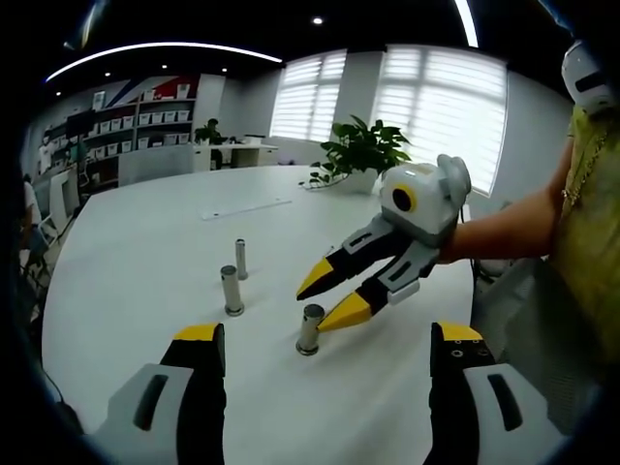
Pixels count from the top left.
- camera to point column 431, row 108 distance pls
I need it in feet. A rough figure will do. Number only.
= 6
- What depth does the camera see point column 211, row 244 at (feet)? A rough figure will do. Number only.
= 1
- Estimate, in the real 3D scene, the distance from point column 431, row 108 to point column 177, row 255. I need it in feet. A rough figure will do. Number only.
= 9
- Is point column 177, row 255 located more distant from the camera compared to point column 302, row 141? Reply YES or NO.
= NO.
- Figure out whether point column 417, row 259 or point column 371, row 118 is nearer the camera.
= point column 417, row 259
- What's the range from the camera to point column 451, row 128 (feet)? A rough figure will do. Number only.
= 6
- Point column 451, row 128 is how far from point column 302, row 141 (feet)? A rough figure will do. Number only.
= 8
